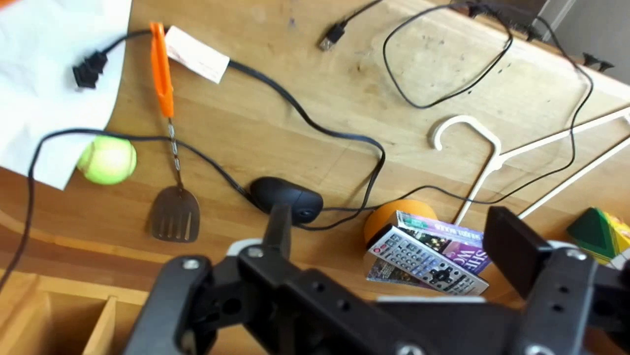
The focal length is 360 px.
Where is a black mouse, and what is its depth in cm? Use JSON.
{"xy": [285, 195], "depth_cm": 49.9}
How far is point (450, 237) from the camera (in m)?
0.492
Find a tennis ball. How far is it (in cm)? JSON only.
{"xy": [107, 160], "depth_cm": 41.9}
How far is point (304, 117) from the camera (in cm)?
45.4
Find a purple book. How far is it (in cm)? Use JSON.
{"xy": [465, 256], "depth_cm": 51.6}
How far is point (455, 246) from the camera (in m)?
0.503
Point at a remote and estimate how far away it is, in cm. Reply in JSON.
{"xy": [428, 261], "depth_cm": 48.7}
